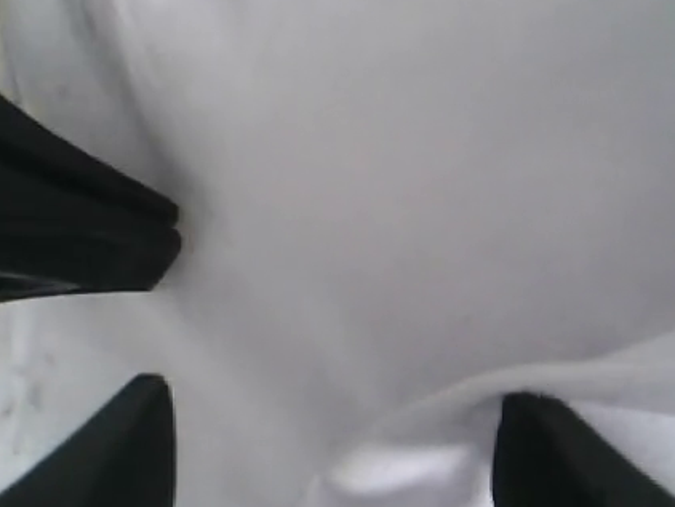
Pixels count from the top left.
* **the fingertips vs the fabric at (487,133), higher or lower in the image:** lower
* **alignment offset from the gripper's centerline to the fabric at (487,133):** 0.030m to the right, 0.034m up
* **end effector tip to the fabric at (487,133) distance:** 0.069m
